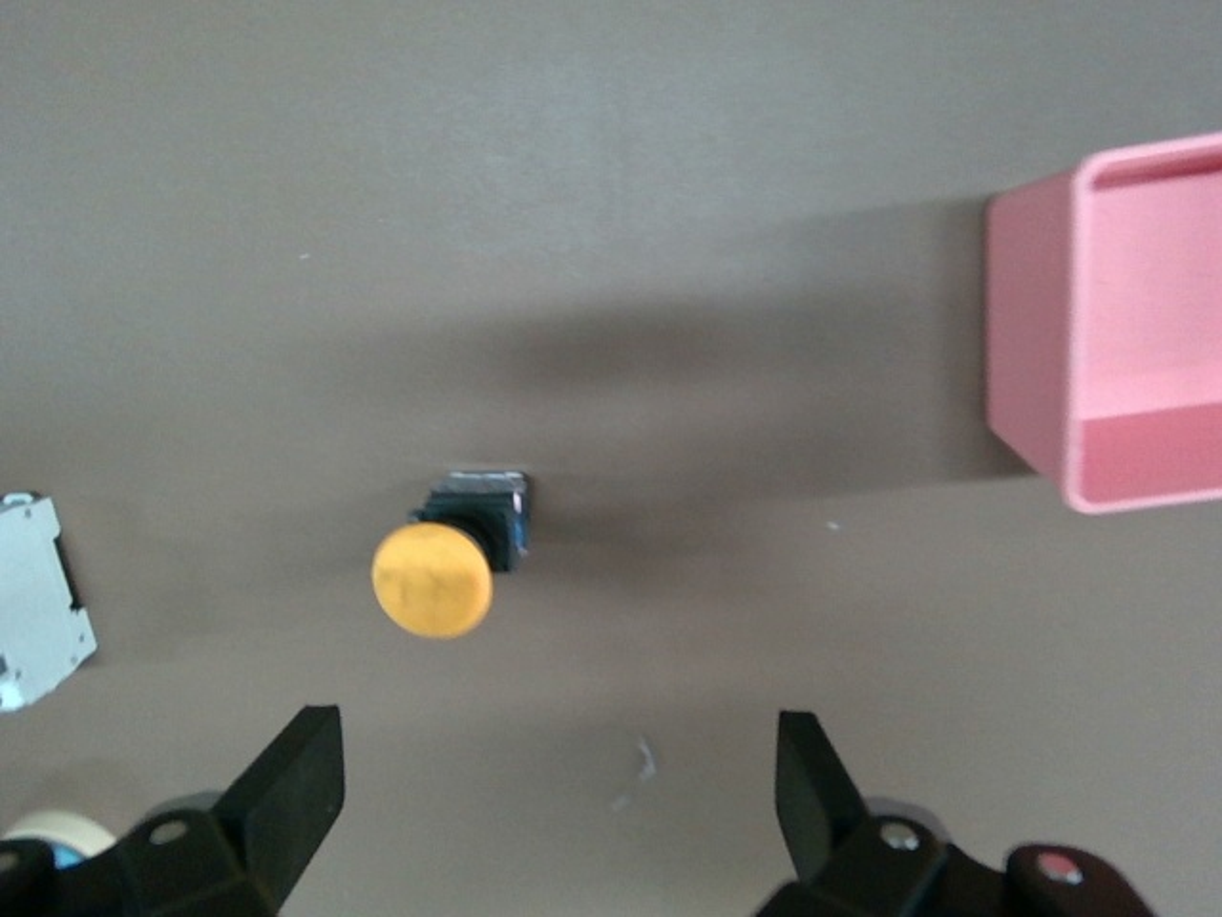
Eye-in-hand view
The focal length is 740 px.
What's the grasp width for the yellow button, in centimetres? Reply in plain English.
3.8 centimetres or so.
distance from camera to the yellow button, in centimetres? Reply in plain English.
Its depth is about 23.4 centimetres.
